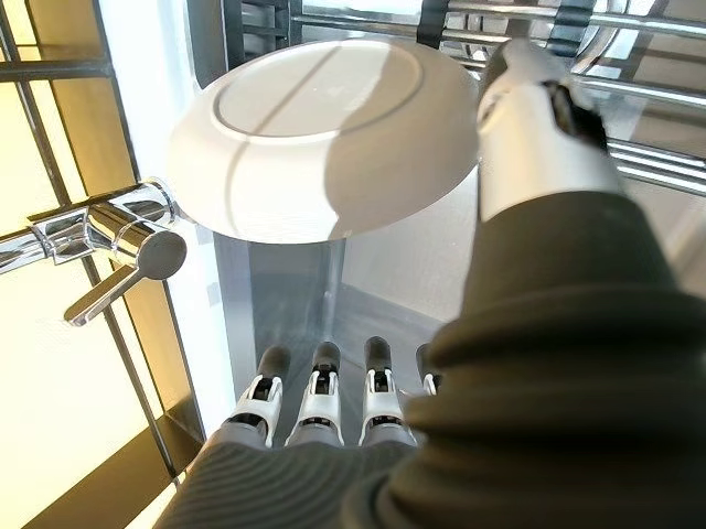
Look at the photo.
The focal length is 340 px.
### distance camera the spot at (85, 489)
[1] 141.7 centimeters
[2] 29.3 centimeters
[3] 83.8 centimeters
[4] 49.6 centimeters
[4] 49.6 centimeters

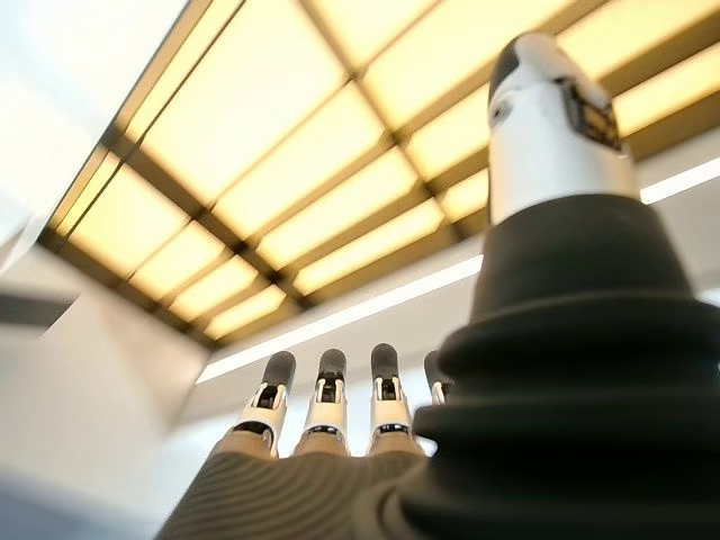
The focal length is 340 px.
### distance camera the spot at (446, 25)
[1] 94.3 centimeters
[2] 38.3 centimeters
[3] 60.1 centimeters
[3] 60.1 centimeters

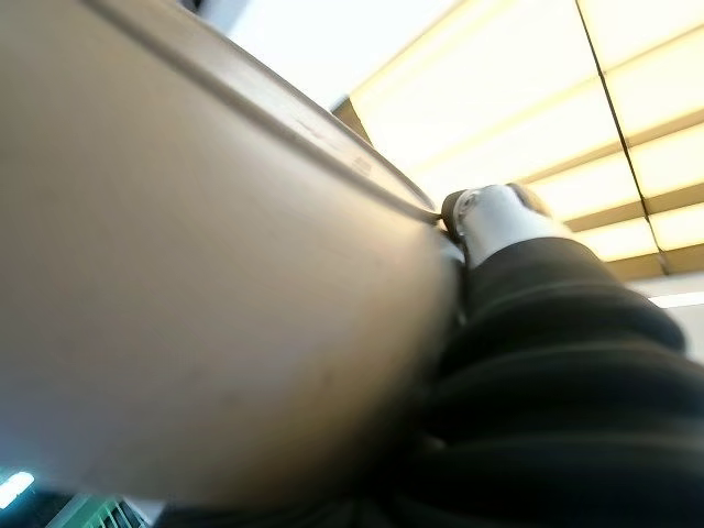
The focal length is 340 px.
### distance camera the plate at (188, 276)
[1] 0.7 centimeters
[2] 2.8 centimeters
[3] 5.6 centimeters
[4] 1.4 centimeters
[3] 5.6 centimeters

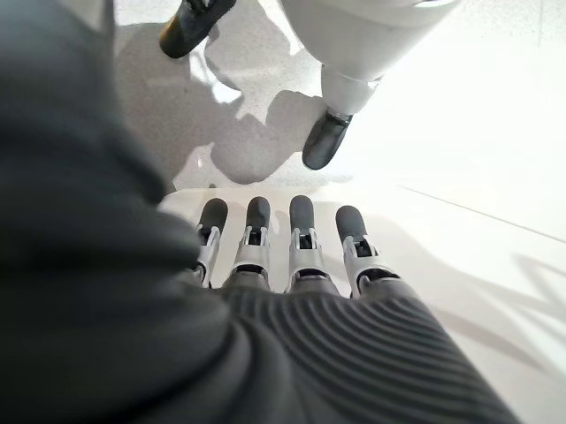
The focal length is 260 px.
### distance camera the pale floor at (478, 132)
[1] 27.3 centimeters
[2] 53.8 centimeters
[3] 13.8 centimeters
[2] 53.8 centimeters

